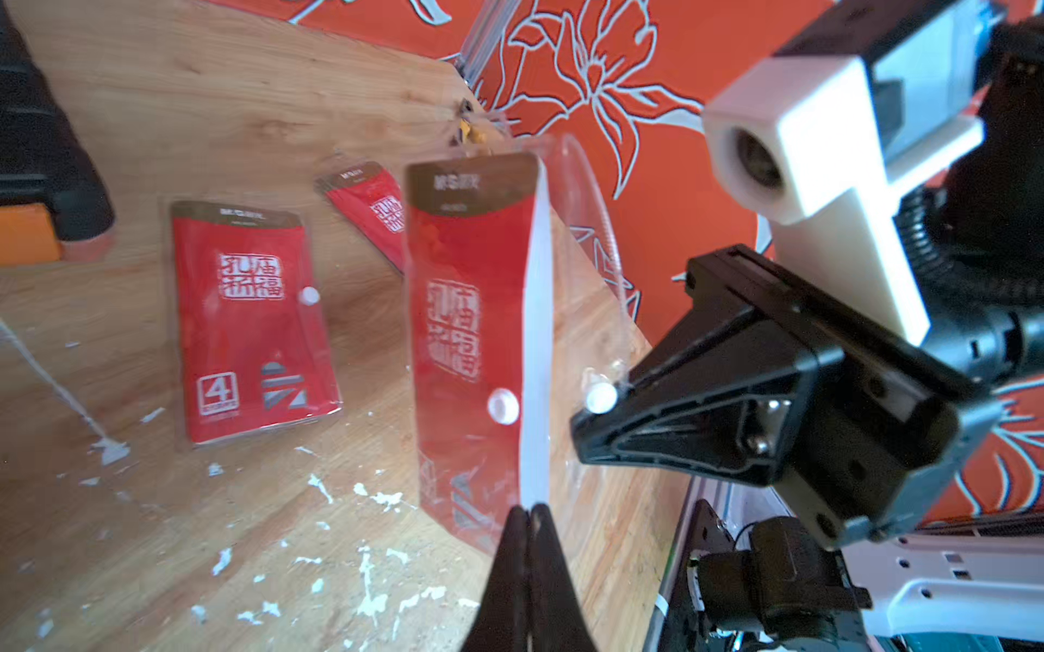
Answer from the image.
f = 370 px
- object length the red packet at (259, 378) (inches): 6.4
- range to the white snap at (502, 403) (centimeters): 13.0
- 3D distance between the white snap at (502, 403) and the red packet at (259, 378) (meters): 0.191
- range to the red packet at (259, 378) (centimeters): 23.1
